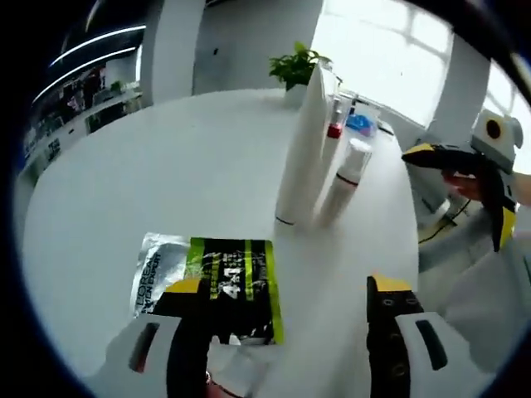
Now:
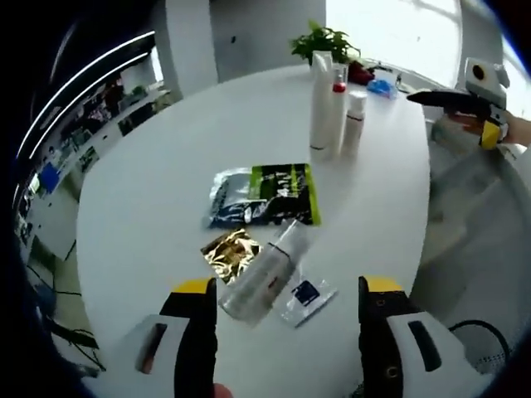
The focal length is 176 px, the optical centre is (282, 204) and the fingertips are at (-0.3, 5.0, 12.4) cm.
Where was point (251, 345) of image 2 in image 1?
out of view
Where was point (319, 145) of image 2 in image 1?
[289, 219]
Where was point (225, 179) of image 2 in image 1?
[154, 250]
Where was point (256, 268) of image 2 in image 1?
out of view
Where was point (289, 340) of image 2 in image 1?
out of view
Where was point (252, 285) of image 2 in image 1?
out of view
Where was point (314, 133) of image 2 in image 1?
[286, 198]
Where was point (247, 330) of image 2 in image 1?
out of view
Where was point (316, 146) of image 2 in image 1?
[285, 219]
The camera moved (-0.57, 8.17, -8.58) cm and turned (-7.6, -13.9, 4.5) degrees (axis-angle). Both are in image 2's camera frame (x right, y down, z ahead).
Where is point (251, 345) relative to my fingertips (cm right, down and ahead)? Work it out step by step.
In image 1: out of view, so can't triangulate
Depth ≈ 13.3 cm
Right of the camera ≈ -3.1 cm
Down from the camera ≈ 14.2 cm
Offset = (right, down, depth) - fingertips = (-3.1, 14.2, 13.3) - (-0.3, 5.0, 12.4) = (-2.8, 9.2, 0.9) cm
Between the fingers? no
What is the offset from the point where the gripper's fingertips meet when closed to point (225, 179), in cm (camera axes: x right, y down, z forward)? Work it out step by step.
In image 1: (154, 250)
Lens distortion: too large to triangulate
Depth ≈ 28.1 cm
Right of the camera ≈ -9.5 cm
Down from the camera ≈ -4.2 cm
Offset = (right, down, depth) - fingertips = (-9.5, -4.2, 28.1) - (-0.3, 5.0, 12.4) = (-9.2, -9.2, 15.7) cm
Between the fingers? no
